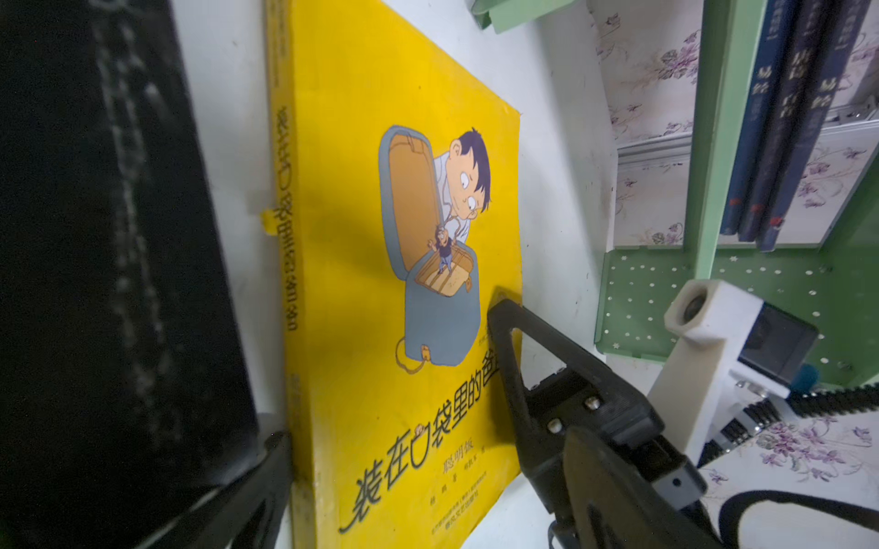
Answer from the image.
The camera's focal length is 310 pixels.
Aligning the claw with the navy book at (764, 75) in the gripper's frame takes seventeen centimetres to the right and ten centimetres up.
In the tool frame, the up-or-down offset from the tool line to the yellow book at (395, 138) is eight centimetres up.
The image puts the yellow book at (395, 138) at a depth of eleven centimetres.
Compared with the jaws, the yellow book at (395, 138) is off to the left.
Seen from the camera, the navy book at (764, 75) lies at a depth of fifteen centimetres.
